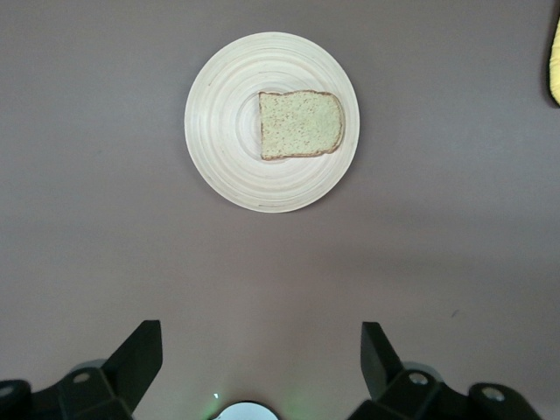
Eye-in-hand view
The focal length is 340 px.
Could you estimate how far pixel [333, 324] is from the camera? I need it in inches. 26.6 in
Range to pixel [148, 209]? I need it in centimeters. 65.4 cm
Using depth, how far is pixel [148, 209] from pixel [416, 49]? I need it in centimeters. 56.9 cm
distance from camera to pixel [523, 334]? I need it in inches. 26.1 in
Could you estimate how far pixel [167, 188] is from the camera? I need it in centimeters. 64.6 cm
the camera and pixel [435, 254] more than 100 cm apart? No
